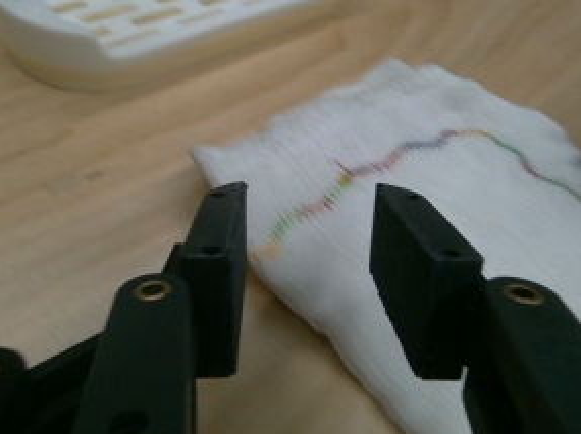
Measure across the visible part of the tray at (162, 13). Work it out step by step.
Real span: about 12.4 cm
Opposite edges: (1, 20), (306, 20)
Span in the image = 306 - 1 = 305 px
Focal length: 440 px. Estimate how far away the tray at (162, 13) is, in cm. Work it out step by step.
Depth = focal length * real span / span in the image = 440 * 12.4 / 305 = 17.9 cm
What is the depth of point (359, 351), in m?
0.116
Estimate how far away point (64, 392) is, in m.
0.062
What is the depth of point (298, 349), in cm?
11.5
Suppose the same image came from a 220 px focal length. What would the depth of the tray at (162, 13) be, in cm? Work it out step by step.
Depth = focal length * real span / span in the image = 220 * 12.4 / 305 = 8.9 cm
